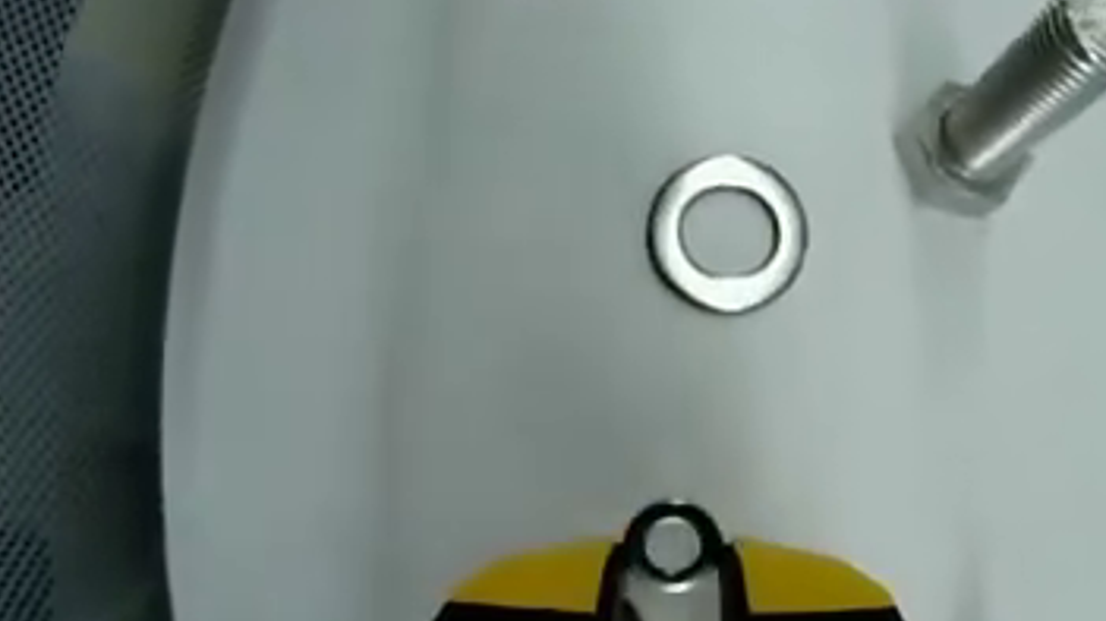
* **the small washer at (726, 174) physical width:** 0.04 m.
